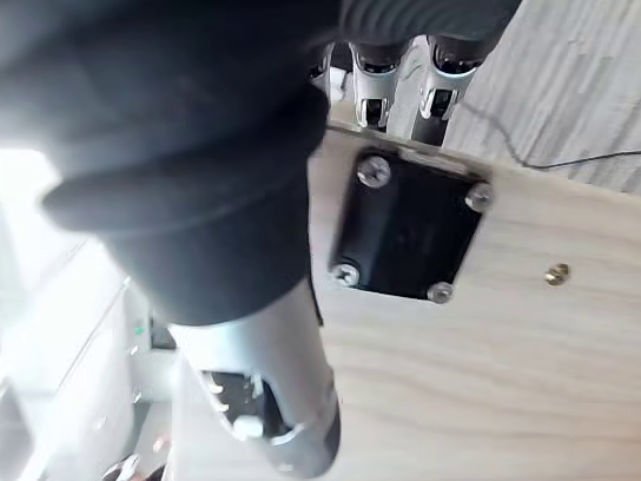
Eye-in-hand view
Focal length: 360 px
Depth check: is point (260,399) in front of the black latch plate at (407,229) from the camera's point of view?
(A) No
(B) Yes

(B)

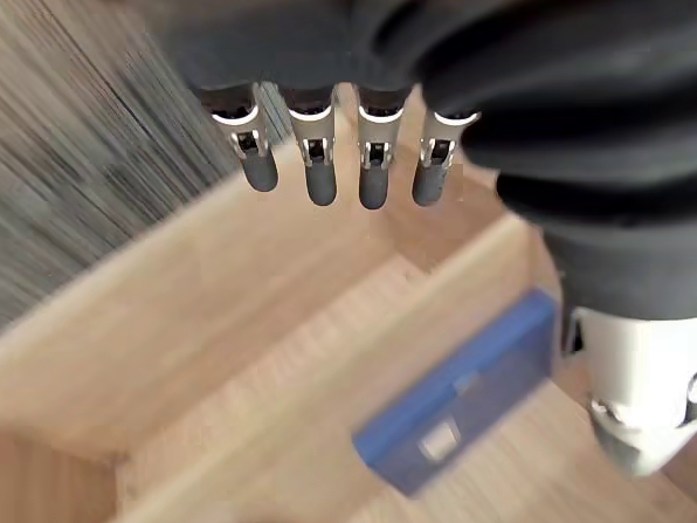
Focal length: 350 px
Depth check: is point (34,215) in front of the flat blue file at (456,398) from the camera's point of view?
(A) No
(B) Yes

(A)

